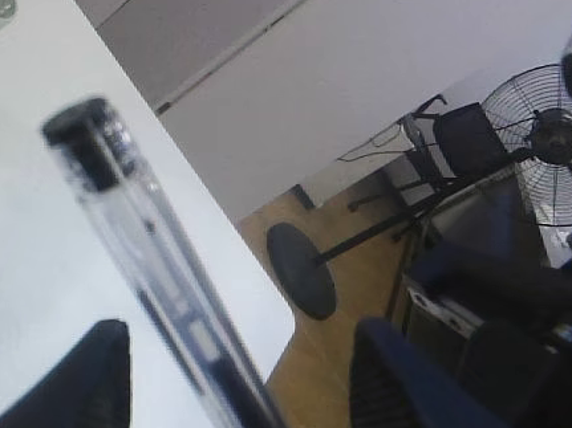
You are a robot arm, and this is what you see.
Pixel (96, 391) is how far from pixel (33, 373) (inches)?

15in.

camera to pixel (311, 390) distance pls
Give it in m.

2.14m.

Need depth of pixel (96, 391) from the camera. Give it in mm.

92mm.

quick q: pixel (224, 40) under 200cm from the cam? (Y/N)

Y.

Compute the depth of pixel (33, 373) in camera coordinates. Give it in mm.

424mm.

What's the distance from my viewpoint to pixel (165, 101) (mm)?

1812mm.

